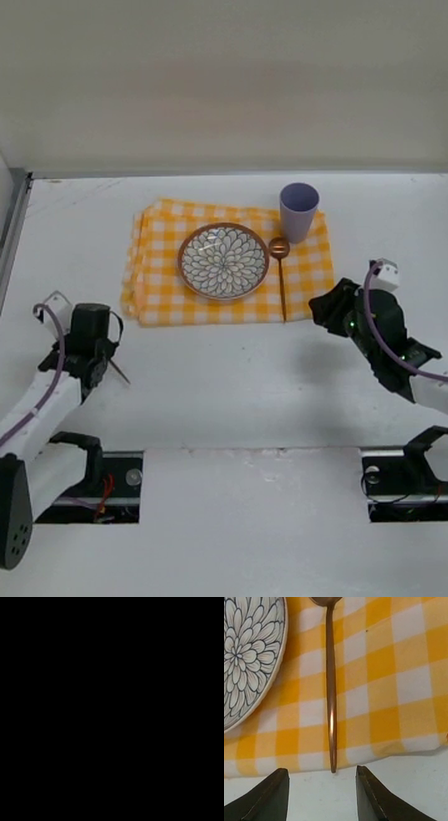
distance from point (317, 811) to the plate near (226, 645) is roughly 9 inches
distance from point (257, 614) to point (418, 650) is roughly 8 inches
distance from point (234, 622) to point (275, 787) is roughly 12 inches
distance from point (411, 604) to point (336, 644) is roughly 3 inches
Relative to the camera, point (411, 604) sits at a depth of 9 inches.
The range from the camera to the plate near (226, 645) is 15 inches.
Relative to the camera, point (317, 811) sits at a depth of 10 inches.
